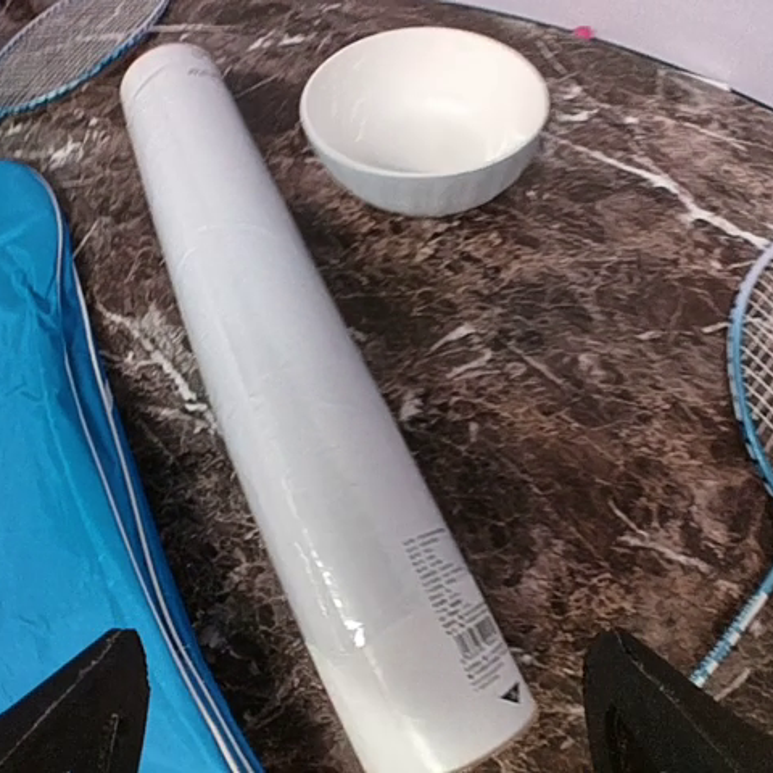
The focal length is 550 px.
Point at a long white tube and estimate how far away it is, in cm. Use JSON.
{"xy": [427, 688], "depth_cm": 15.0}
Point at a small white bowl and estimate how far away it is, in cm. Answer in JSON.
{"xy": [422, 116], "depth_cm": 27.9}
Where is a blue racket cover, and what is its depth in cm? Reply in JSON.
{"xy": [8, 508], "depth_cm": 22.8}
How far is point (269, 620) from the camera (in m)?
0.22
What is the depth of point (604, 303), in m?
0.26
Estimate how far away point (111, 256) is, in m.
0.30
